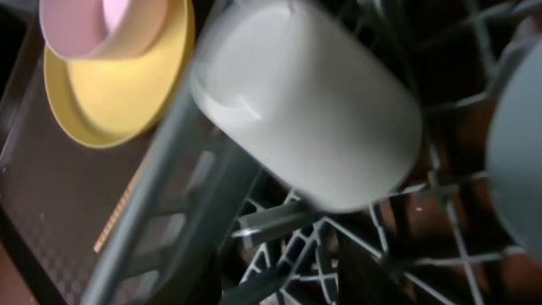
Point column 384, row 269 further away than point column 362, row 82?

yes

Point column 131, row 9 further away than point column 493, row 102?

yes

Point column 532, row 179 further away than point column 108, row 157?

no

